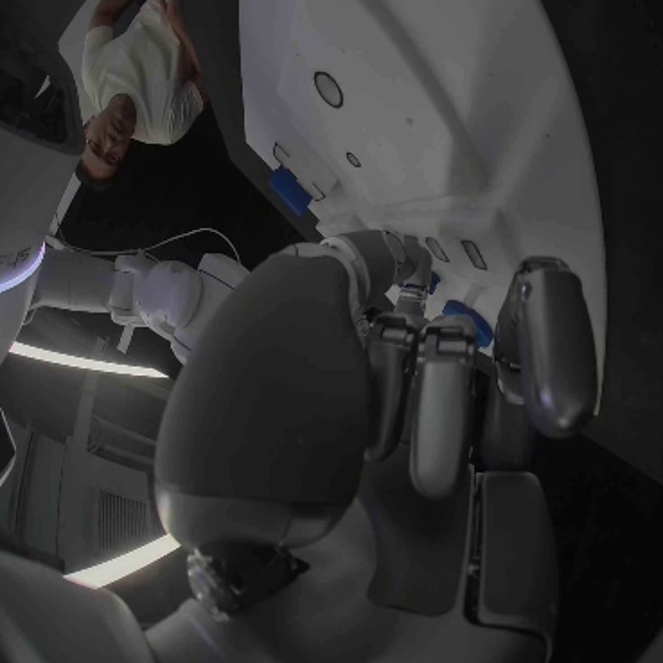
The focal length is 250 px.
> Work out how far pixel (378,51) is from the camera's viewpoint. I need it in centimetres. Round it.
7
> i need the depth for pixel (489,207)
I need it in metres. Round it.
0.10
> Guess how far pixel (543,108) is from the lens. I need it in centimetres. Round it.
5
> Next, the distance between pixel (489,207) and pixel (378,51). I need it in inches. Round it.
3
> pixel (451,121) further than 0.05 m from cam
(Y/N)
Y.
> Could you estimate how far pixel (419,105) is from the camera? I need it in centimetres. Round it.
8
